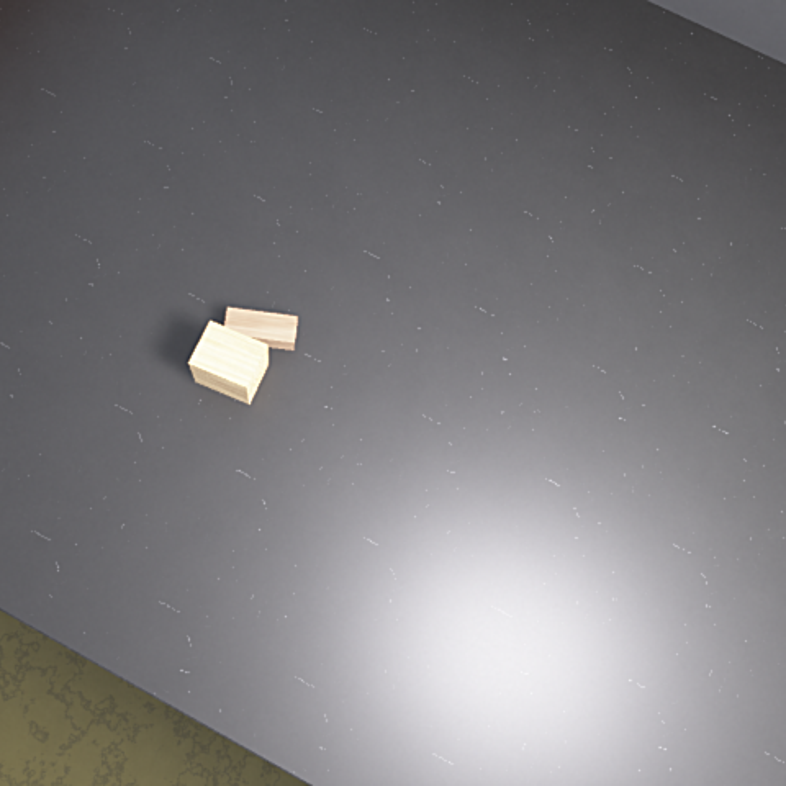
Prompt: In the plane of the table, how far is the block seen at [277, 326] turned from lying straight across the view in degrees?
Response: approx. 4°

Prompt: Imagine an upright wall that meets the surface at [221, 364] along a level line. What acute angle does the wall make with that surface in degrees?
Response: approx. 89°

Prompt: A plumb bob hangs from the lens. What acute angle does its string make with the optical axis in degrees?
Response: approx. 20°

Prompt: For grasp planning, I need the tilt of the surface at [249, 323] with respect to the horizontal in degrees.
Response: approx. 0°

